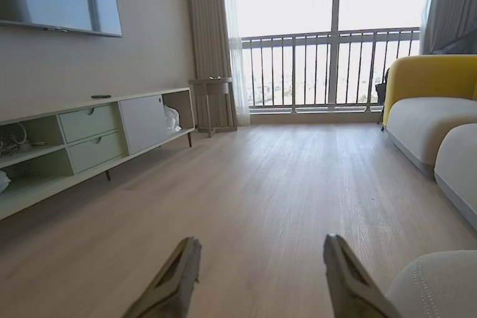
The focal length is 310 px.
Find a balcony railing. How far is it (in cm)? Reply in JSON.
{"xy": [293, 63], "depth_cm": 342.6}
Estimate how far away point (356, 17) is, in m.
3.15
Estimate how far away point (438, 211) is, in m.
1.28
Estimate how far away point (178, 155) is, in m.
2.45
